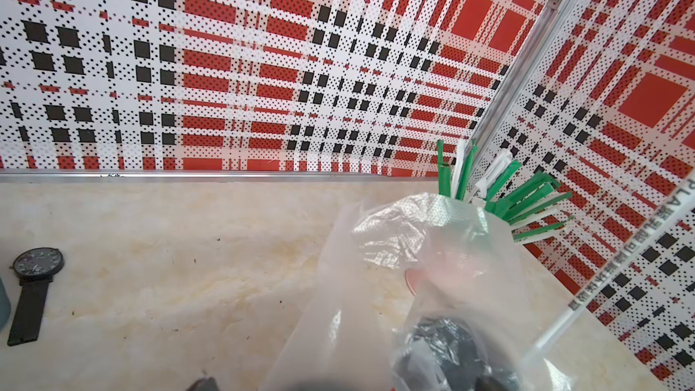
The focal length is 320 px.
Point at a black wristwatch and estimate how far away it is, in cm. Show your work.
Position in the image: (37, 264)
Edge pixels: (9, 345), (44, 247)
Apparent size = sqrt((44 - 9)**2 + (345 - 247)**2) = 104 px
Actual size ~ 10.7 cm
Depth = focal length * actual size / apparent size = 320 * 10.7 / 104 = 32.9 cm
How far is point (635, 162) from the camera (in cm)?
58.7
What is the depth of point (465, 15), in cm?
61.5
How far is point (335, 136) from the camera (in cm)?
68.9
